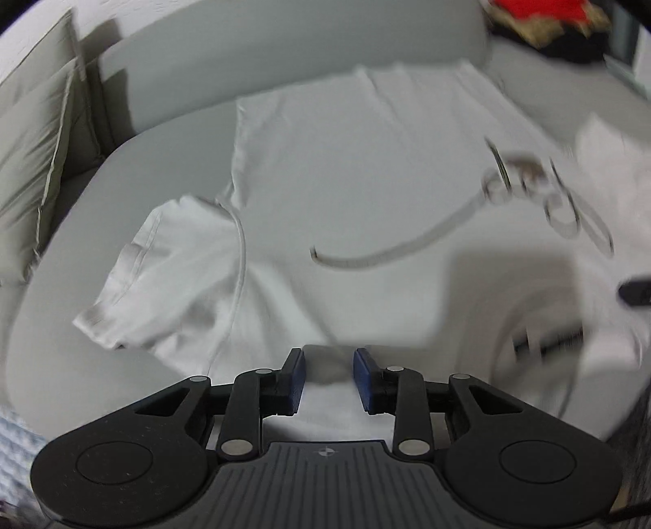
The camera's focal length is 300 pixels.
Question: Between the white T-shirt at [346, 171] and the sofa backrest at [284, 44], what's closest to the camera?
Answer: white T-shirt

Question: Estimate depth: the surface at [239, 155]. Report lengths in millimeters.
Answer: 319

Question: how far between the grey sofa seat at [81, 227] and the sofa backrest at [284, 44]
Report lengths in millimeters.
Answer: 455

Question: Give the 3D distance separating the white T-shirt at [346, 171] and the surface at [395, 209]. Report lengths in millimeters.
Answer: 70

